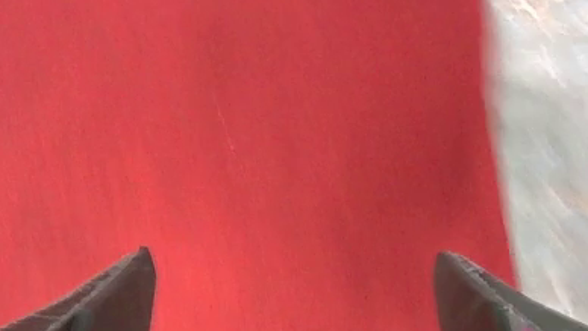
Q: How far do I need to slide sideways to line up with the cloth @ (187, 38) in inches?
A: left by 2 in
